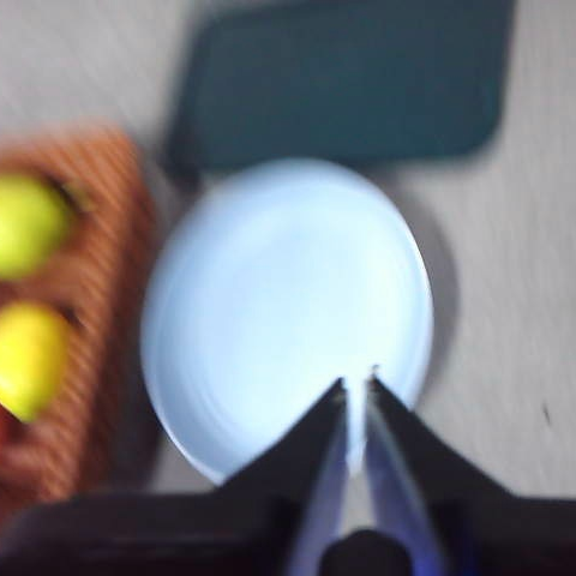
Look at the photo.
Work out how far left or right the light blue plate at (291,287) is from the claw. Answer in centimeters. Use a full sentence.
With respect to the gripper tips, the lateral displacement of the light blue plate at (291,287) is 4.4 centimeters left.
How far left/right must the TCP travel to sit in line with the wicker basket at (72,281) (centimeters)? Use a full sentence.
The left-right offset of the wicker basket at (72,281) with respect to the end effector is 21.9 centimeters left.
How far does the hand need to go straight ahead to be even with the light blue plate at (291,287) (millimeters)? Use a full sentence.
Along the gripper's pointing direction, the light blue plate at (291,287) lies ahead of the fingertips by 223 millimeters.
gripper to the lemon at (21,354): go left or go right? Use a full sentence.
The side of the gripper that the lemon at (21,354) is on is the left.
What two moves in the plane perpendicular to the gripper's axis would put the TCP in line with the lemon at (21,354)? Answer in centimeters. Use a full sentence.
It's 22.5 centimeters left and 10.2 centimeters down in the gripper's frame.
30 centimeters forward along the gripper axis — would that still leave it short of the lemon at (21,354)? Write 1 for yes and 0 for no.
0
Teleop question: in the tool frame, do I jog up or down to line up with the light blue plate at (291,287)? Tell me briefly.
The gripper should go down.
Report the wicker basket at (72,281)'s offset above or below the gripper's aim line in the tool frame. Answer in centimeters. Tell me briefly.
Shift 7.6 centimeters down.
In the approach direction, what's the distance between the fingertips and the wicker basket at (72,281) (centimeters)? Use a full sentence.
Counting only the direction the gripper points, the wicker basket at (72,281) is ahead of the jaw tips by 28.7 centimeters.
